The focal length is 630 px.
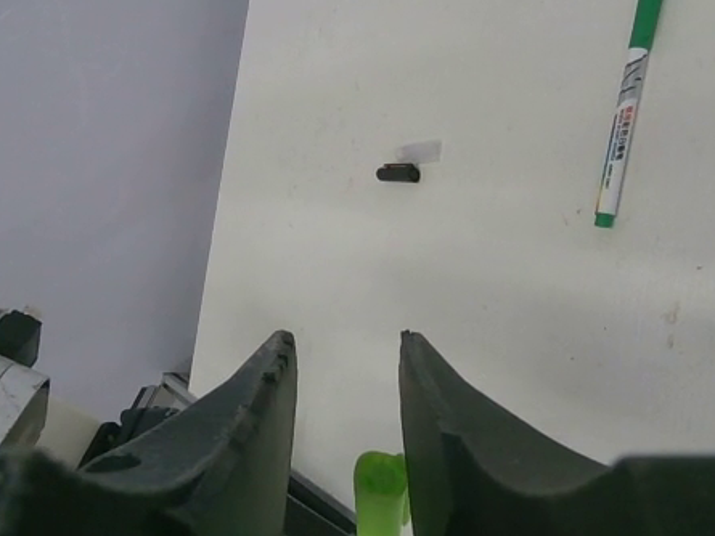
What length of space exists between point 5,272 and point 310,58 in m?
0.414

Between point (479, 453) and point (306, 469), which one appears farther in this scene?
point (306, 469)

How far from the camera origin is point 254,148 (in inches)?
27.11

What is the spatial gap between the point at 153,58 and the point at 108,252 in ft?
0.795

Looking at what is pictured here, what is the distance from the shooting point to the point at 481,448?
0.080m

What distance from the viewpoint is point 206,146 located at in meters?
0.812

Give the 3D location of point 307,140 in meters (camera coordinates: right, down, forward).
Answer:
(-0.049, -0.124, 0.608)

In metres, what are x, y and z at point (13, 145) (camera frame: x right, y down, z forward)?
(-0.377, -0.135, 0.679)

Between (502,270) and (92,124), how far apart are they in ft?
1.770

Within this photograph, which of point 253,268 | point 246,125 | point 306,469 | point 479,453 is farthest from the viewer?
point 246,125

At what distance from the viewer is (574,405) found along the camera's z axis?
0.358 meters

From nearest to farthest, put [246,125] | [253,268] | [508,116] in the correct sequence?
[508,116] < [253,268] < [246,125]

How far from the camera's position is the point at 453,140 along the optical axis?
1.490ft

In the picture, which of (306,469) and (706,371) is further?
(306,469)

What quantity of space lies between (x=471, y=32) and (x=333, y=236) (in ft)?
0.676

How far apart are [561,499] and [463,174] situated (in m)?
0.414

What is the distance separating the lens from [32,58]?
0.677 m

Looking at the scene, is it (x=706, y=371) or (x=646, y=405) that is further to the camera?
(x=646, y=405)

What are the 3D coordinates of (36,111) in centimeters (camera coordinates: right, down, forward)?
(-35.6, -17.4, 68.7)

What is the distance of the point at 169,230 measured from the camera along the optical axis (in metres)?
0.799

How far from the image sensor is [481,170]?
431 mm

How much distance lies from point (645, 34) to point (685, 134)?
0.061 m

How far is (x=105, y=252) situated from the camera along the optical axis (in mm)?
755
